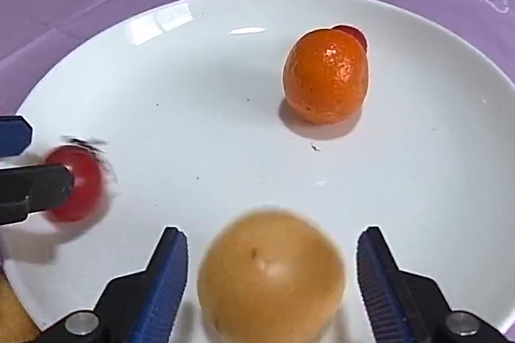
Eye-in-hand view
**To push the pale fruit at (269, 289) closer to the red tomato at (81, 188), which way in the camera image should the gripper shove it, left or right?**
Left.

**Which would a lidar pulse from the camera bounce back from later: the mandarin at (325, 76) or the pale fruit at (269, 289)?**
The mandarin.

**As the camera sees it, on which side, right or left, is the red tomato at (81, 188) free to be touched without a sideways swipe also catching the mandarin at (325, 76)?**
Left.

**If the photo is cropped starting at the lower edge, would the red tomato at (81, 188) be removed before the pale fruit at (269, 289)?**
No.

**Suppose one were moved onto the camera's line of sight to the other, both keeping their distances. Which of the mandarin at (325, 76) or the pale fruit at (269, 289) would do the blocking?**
The pale fruit.

